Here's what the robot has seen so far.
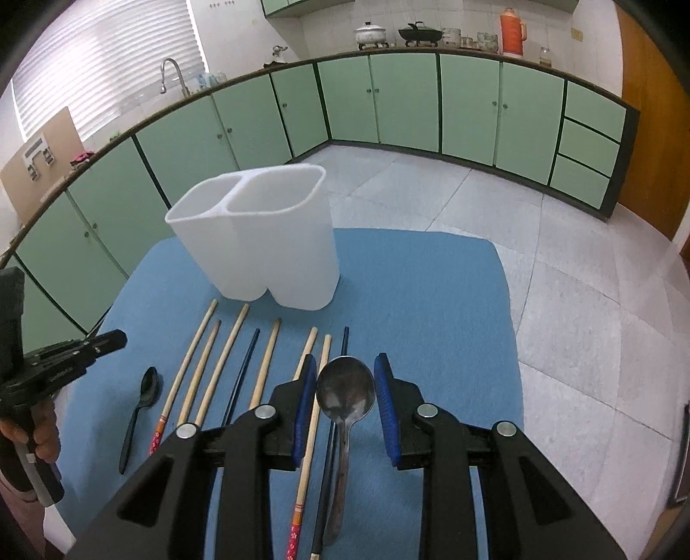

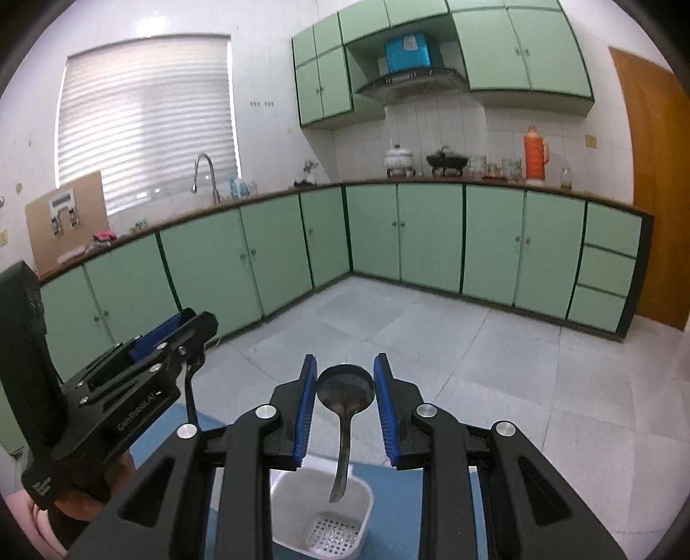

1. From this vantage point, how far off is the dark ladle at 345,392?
roughly 0.115 m
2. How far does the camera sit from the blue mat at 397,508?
roughly 0.216 m
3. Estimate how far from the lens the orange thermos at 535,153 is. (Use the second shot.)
roughly 0.999 m
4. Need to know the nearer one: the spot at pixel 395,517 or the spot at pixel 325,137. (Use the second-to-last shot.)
the spot at pixel 395,517
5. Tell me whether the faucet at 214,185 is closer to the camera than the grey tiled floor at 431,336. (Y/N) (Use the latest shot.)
N
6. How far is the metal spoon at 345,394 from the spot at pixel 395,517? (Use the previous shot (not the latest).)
roughly 0.119 m
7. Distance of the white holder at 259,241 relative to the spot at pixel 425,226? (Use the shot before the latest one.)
roughly 1.027 m
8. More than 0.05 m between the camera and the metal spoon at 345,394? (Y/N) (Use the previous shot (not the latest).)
Y
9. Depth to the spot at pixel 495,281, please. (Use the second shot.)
roughly 1.410 m
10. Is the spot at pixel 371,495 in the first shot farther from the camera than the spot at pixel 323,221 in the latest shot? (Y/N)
N
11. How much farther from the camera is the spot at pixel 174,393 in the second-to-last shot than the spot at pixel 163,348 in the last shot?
0.091 m
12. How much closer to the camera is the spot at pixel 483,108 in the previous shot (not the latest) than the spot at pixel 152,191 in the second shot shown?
0.258 m
